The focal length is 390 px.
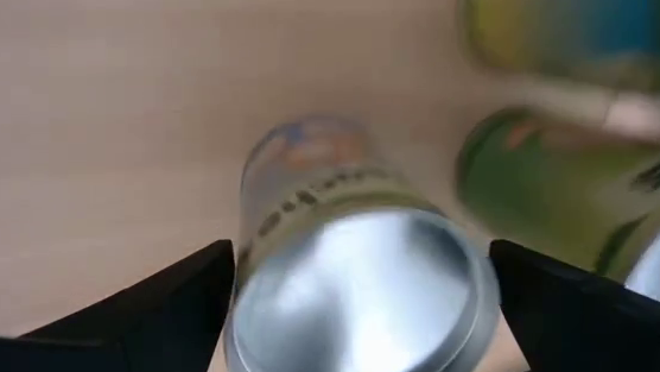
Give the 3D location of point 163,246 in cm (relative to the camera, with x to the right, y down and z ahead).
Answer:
(-8.1, 3.0, 18.7)

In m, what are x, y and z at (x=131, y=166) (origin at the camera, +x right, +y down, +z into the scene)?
(-0.089, -0.008, 0.171)

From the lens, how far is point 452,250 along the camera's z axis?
3.97 inches

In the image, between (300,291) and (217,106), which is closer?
(300,291)

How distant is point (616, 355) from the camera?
6.6 centimetres

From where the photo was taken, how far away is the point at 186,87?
16.4 centimetres

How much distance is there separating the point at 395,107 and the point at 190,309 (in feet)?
0.442

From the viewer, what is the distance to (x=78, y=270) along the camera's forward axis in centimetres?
18.5

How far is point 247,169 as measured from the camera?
0.173 meters

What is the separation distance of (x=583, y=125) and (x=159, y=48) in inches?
7.03

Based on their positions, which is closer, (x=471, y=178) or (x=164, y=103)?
(x=164, y=103)

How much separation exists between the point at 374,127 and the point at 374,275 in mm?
98

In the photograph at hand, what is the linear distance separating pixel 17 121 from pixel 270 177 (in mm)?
113

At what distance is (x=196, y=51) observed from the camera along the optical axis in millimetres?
159

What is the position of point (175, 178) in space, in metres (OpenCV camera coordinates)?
(-0.071, -0.003, 0.177)

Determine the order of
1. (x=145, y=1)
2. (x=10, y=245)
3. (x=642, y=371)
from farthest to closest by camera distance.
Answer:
(x=10, y=245)
(x=145, y=1)
(x=642, y=371)

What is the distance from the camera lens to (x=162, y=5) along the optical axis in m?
0.151

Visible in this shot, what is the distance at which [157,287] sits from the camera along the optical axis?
74 millimetres

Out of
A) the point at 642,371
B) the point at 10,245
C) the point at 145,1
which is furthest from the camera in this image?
the point at 10,245

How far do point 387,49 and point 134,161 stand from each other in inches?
4.84

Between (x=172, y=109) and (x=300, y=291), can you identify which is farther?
(x=172, y=109)

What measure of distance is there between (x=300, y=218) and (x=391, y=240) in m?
0.024

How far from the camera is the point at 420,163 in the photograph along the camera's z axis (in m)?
0.194
